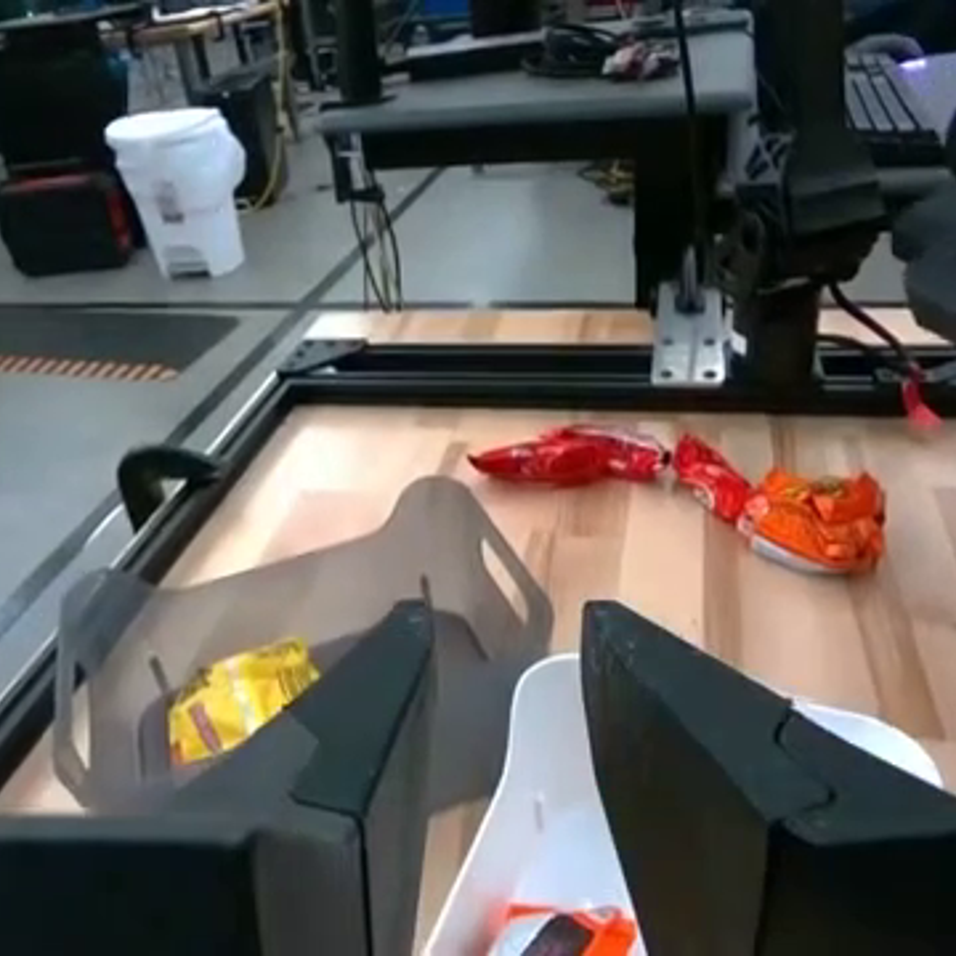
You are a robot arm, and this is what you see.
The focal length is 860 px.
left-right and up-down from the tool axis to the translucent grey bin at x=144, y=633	Left: 15 cm and down: 16 cm.
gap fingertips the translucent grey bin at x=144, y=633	35 cm.
